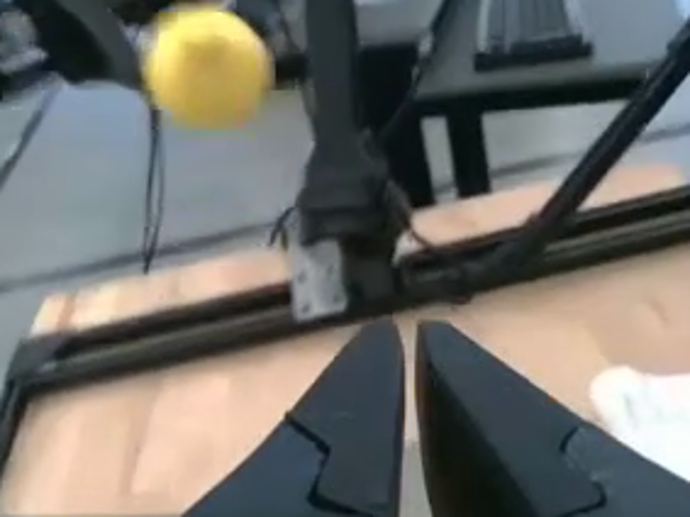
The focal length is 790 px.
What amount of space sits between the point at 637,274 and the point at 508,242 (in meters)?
0.12

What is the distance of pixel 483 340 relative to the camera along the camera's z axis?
2.367 ft

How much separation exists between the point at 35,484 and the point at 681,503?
70.9cm

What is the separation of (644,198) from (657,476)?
0.82 meters

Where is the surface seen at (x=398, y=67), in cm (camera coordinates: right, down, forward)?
(7.1, -25.4, 103.5)

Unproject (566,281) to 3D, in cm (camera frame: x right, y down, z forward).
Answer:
(21.5, 2.2, 76.9)

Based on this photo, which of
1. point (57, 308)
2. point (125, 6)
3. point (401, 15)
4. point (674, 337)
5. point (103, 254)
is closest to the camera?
point (125, 6)

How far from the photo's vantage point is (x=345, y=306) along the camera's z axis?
771mm

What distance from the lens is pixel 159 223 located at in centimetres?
291.5

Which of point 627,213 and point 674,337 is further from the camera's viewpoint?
point 627,213

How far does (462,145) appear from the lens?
1.12 meters

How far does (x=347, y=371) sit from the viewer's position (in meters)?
0.09

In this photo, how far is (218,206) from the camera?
293.9 centimetres

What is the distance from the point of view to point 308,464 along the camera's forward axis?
0.219 feet

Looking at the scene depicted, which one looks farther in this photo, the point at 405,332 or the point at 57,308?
the point at 57,308

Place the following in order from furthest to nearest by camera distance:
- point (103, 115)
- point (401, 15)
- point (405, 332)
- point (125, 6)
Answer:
point (103, 115) → point (401, 15) → point (405, 332) → point (125, 6)

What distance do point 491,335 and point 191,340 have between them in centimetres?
29.1

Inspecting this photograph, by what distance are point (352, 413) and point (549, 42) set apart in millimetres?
1038

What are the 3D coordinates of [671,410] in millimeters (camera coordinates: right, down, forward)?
(242, 113, 590)

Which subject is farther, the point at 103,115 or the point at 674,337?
the point at 103,115

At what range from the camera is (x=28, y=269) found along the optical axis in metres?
2.83

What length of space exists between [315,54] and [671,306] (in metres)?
0.39

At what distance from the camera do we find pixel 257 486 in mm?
63
